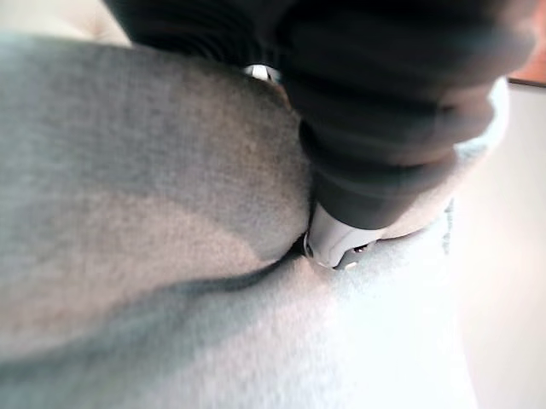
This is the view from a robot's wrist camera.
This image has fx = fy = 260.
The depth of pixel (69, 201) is 2.9 inches.
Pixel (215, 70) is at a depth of 2.9 inches.
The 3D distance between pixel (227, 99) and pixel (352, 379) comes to 4.6 inches.
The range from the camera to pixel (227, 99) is 3.0 inches.
